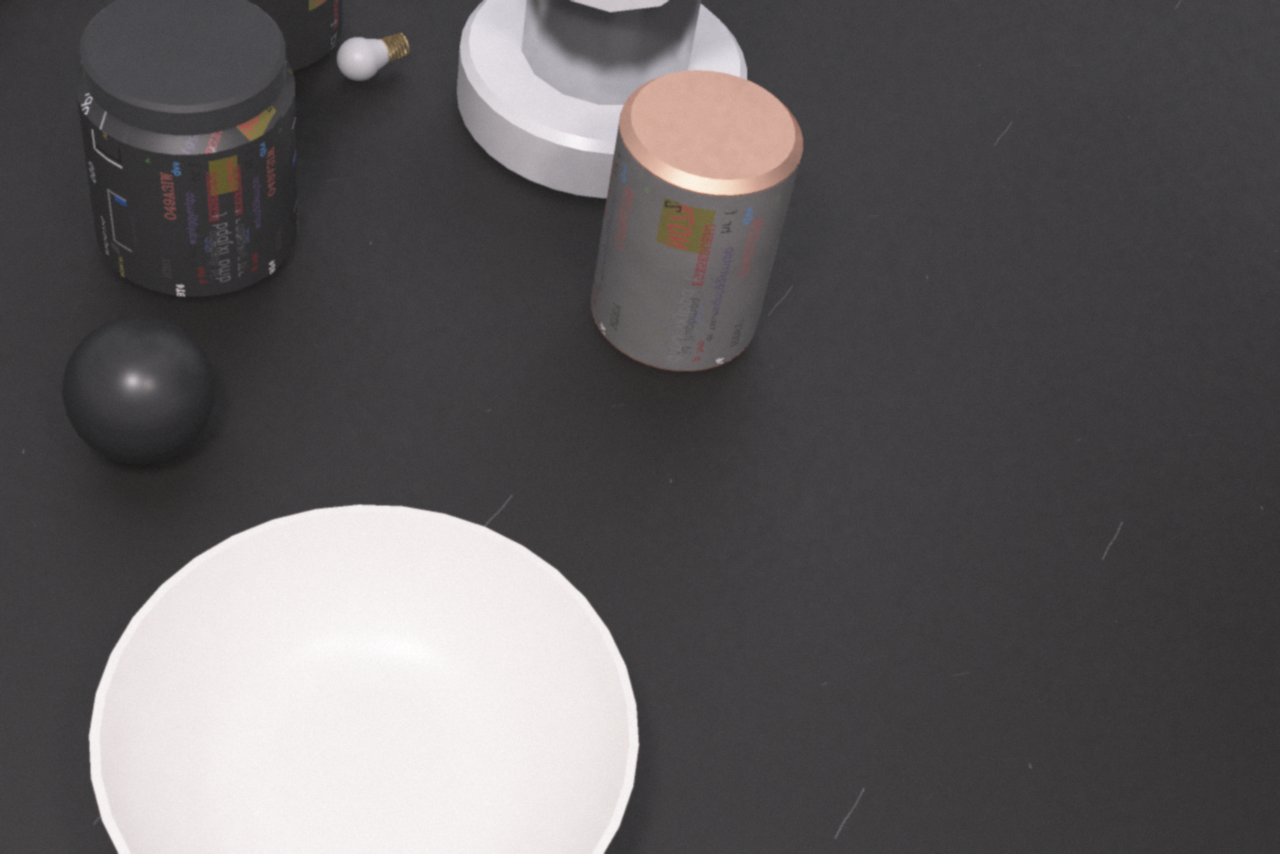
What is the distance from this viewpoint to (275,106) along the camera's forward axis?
71.1 cm

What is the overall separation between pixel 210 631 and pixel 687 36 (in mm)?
360

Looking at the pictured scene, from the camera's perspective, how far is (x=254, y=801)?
0.61 meters

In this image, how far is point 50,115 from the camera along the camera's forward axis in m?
0.82

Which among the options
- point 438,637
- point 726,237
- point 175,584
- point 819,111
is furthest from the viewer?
point 819,111

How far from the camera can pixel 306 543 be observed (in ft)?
2.10

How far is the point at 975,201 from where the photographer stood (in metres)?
0.87

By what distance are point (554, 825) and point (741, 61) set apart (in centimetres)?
41.0

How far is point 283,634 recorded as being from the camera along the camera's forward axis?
0.64 m

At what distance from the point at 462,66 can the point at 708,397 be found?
205mm

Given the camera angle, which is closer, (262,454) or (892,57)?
(262,454)

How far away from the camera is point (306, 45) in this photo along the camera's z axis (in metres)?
0.85

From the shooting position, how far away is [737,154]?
696 mm

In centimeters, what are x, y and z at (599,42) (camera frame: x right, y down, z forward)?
(-1.8, -17.1, 79.6)

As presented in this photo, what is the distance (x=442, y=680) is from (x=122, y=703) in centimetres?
11.5

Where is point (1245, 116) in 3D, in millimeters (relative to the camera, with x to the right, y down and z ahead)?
(319, -163, 939)

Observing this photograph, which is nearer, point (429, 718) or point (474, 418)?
point (429, 718)
